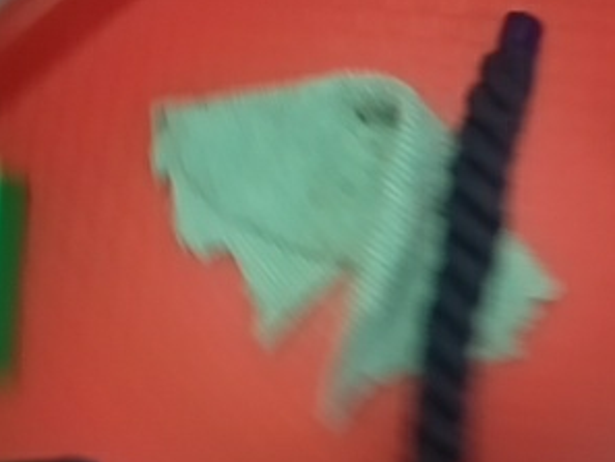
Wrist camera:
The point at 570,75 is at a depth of 181 mm.
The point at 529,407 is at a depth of 172 mm.
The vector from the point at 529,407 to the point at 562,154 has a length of 68 mm.
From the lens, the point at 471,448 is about 172 mm away.
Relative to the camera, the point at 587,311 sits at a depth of 172 mm.
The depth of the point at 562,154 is 179 mm.
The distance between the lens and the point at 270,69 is 194 mm.
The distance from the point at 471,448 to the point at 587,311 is 47 mm.
